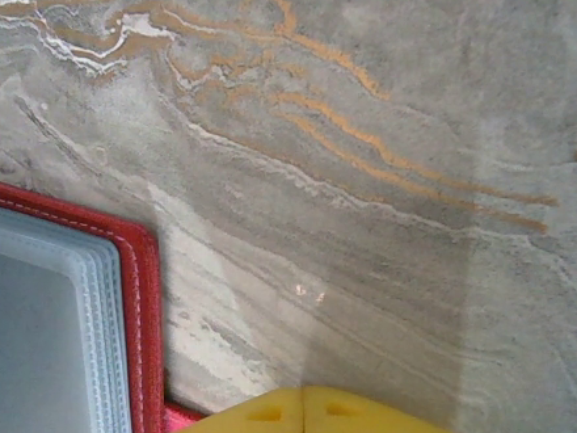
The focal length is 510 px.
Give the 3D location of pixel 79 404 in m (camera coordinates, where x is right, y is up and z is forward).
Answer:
(-0.043, -0.039, 0.105)

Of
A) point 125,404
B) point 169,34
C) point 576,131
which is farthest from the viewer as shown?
point 125,404

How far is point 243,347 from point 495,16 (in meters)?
0.070

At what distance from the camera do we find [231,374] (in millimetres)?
101

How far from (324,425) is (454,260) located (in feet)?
0.100

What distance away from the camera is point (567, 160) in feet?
0.205

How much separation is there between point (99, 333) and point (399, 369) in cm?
5.6

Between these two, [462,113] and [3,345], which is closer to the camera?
[462,113]

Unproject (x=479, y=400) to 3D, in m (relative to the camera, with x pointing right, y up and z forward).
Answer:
(0.029, -0.028, 0.077)

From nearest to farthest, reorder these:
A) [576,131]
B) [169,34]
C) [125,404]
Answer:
[576,131]
[169,34]
[125,404]

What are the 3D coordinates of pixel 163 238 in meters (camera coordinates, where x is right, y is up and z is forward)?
(-0.024, -0.004, 0.100)

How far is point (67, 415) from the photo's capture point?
10.8 cm

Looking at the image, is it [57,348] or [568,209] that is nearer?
[568,209]

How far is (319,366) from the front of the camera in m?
0.090

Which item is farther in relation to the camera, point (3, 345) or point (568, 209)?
point (3, 345)

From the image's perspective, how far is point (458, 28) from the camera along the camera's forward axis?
0.210ft

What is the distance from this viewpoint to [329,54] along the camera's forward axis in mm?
73

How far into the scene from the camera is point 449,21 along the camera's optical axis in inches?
2.54

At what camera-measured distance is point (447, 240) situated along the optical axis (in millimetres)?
73

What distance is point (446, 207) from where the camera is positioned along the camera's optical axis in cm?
7.1

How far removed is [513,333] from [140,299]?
0.218 feet

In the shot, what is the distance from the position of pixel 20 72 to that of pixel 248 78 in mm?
56
